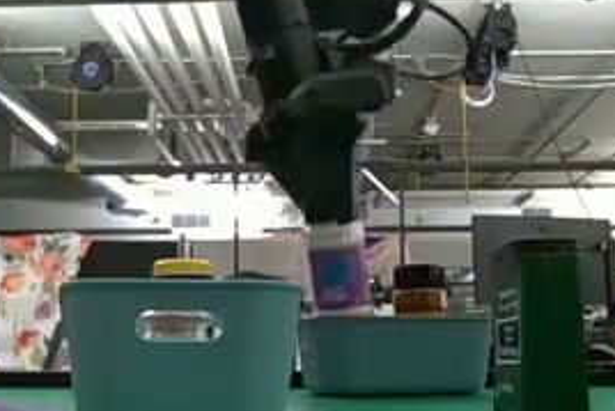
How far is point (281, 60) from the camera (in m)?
0.574
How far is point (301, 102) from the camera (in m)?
0.517
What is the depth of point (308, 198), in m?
0.624
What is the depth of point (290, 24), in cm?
57.3
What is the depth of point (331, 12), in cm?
61.1
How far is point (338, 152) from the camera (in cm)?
57.6
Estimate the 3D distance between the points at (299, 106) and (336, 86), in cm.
3.0
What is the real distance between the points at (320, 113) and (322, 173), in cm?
6.9
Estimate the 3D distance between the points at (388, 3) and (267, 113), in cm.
14.3
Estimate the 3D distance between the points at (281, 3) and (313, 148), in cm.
11.5
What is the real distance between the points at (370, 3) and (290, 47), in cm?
9.1
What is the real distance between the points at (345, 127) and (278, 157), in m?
0.086
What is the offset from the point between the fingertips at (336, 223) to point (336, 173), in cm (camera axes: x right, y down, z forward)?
-0.2, -3.7, -3.2
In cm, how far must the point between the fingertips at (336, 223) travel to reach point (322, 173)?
5.4
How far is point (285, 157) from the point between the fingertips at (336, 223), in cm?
7.2
